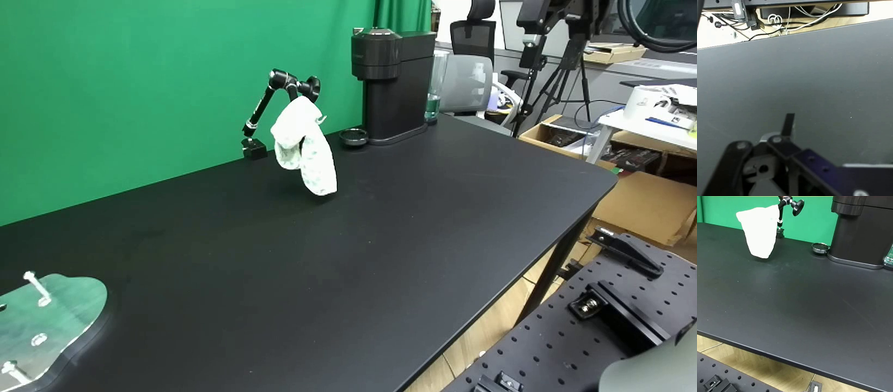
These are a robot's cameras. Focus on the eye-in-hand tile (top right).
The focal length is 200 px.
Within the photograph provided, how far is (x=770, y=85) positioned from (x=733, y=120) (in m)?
0.122

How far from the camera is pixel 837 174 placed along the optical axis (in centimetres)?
8.0

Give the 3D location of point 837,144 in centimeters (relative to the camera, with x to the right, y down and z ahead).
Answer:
(11.0, 12.0, 50.8)

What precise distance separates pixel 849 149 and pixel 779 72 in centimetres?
26.6

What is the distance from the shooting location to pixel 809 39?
438mm

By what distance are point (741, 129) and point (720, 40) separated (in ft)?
3.542

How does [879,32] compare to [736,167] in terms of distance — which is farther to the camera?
[879,32]

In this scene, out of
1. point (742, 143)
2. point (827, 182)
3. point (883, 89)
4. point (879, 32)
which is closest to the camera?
point (827, 182)

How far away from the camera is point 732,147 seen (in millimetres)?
109

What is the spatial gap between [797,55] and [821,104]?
12.7 centimetres

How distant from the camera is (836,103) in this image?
18.80 inches

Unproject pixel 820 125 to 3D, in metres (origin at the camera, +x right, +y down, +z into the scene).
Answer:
(0.063, 0.069, 0.492)

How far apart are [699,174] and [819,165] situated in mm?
527

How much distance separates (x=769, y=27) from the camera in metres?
1.367

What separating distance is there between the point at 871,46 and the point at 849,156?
0.286m

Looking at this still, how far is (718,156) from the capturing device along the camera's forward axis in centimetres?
50.9

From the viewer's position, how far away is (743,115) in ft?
1.576

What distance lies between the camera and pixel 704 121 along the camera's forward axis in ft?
1.584

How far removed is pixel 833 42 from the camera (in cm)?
44.1

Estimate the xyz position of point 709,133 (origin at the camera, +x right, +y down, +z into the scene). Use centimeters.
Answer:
(-20.1, 8.4, 49.1)

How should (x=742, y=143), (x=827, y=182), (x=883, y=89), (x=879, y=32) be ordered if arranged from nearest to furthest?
(x=827, y=182), (x=742, y=143), (x=879, y=32), (x=883, y=89)

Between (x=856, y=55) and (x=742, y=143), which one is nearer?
(x=742, y=143)

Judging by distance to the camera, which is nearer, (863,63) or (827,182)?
(827,182)
